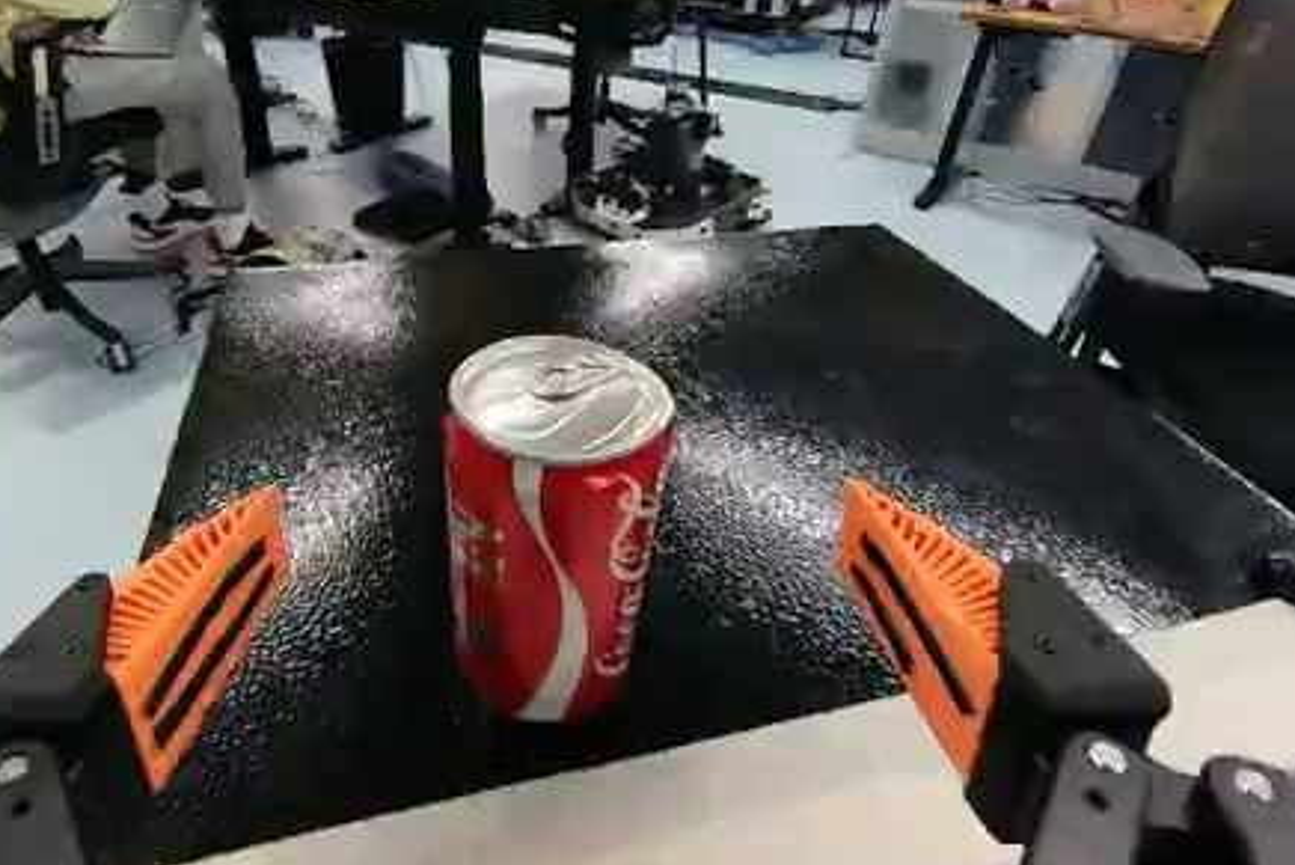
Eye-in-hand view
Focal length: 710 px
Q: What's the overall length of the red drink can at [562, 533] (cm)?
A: Approx. 11.1 centimeters
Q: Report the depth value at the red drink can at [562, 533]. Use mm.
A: Approx. 170 millimeters
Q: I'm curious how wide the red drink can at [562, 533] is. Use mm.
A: Approx. 54 millimeters
